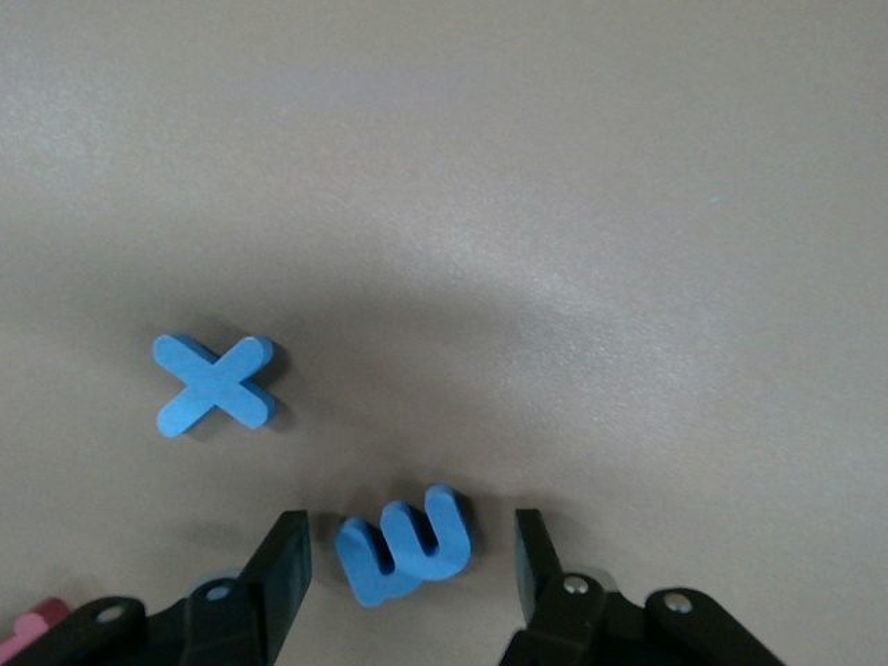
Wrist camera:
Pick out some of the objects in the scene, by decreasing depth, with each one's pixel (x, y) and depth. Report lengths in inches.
- blue letter w: [410, 548], 6.0 in
- pink foam letter: [31, 626], 5.9 in
- blue letter x: [211, 380], 5.9 in

